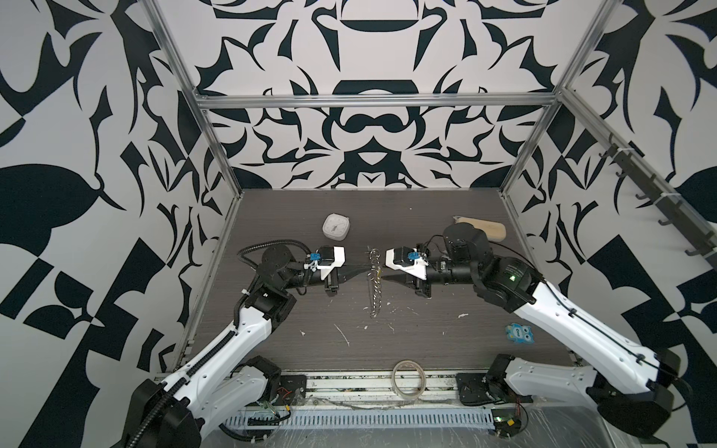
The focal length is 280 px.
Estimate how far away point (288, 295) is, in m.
0.581
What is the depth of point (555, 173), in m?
0.963
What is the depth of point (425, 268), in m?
0.554
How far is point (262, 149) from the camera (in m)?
1.118
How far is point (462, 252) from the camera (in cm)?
49.3
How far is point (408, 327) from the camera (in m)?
0.867
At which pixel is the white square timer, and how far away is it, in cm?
(335, 226), 106.4 cm
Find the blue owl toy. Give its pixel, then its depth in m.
(523, 335), 0.833 m
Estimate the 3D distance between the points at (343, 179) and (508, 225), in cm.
70.5
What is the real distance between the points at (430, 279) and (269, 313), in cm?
31.8
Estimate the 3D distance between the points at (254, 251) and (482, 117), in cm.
92.8
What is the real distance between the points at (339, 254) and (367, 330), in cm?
43.4
